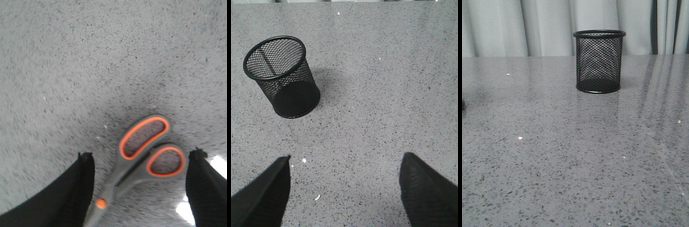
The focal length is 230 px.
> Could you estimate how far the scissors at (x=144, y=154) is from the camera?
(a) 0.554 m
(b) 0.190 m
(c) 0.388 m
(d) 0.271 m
(d)
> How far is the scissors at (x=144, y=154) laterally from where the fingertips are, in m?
right: 0.005 m
